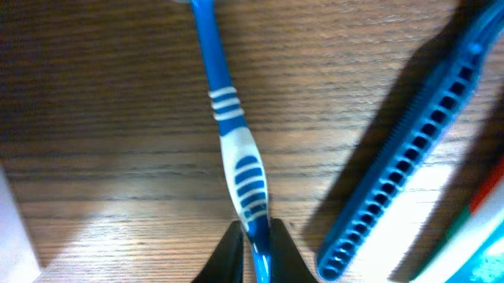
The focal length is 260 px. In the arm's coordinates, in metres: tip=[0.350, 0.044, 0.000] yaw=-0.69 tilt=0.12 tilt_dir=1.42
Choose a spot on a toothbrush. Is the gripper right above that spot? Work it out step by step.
Toothbrush: pixel (244, 168)
Going straight down, the gripper lands at: (249, 232)
Error right in the picture ~ -0.002 m
Error up in the picture ~ 0.024 m
Picture right, in the arm's axes = (cos(yaw), sin(yaw)) = (cos(-0.69), sin(-0.69)) = (0.771, -0.637)
Picture up, in the arm's axes = (-sin(yaw), cos(yaw)) = (0.637, 0.771)
Move = error right * picture right + error up * picture up = -0.002 * (0.771, -0.637) + 0.024 * (0.637, 0.771) = (0.014, 0.020) m
New position = tip + move = (0.350, 0.044) + (0.014, 0.020) = (0.364, 0.064) m
Length of the move = sqrt(0.014**2 + 0.020**2) = 0.024 m
Lined up (within 0.02 m)? 0.024 >= 0.02, so no
